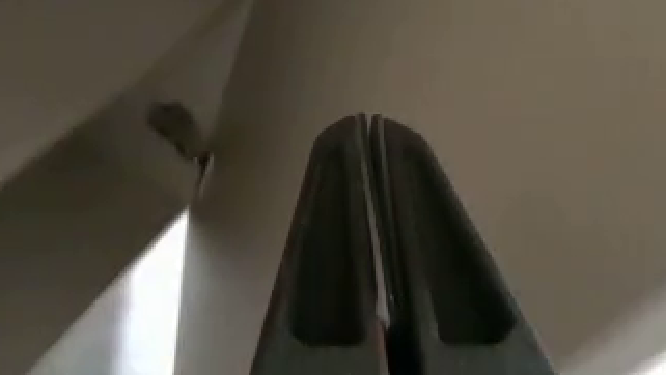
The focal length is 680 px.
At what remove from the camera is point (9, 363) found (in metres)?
0.544

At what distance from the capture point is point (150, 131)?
2.060ft

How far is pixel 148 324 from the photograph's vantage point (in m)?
0.732

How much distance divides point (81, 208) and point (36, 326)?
0.428 feet

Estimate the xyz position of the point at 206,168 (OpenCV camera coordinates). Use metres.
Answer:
(-0.116, -0.017, 0.617)

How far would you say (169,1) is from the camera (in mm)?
472

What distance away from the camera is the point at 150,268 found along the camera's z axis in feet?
2.539

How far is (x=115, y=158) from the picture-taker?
2.201 feet

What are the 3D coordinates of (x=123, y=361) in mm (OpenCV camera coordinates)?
(-220, 182, 705)

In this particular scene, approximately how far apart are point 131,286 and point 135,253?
0.405ft

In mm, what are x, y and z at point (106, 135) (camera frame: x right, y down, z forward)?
(-222, -51, 657)

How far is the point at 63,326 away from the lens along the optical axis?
0.581 meters

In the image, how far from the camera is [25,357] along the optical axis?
0.553 m

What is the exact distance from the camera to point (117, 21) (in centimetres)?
44.2
